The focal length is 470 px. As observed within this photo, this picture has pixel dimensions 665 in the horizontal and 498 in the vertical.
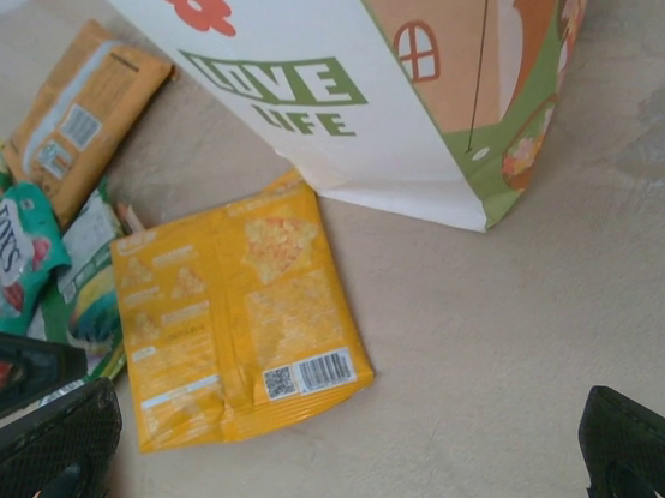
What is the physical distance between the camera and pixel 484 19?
12.9 centimetres

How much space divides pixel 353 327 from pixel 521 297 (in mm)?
86

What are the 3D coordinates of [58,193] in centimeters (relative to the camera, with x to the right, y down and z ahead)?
(-23.4, -4.7, 40.8)

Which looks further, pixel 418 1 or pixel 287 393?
pixel 287 393

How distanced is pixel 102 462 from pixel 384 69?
0.118 metres

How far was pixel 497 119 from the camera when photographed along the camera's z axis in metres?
0.167

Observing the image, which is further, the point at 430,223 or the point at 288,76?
the point at 430,223

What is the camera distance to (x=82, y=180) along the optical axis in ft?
1.315

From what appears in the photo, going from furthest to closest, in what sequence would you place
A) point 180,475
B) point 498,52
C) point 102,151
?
point 102,151 → point 180,475 → point 498,52

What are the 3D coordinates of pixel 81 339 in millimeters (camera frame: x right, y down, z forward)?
(-159, 57, 303)

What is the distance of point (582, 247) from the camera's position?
21.0cm

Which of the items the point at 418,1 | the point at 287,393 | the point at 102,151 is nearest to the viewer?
the point at 418,1

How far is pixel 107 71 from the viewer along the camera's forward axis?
0.419 m

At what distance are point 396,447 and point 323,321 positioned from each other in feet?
0.233

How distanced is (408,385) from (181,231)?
0.162 meters

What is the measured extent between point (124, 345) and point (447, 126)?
23.8 centimetres

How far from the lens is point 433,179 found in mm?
201

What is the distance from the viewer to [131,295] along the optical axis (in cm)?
28.0

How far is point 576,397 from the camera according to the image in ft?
0.634

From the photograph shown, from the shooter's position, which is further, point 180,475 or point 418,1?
point 180,475

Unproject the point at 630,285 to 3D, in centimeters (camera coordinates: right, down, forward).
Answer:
(12.7, 1.5, 19.6)

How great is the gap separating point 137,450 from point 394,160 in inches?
9.84

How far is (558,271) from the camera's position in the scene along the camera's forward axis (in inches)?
8.32
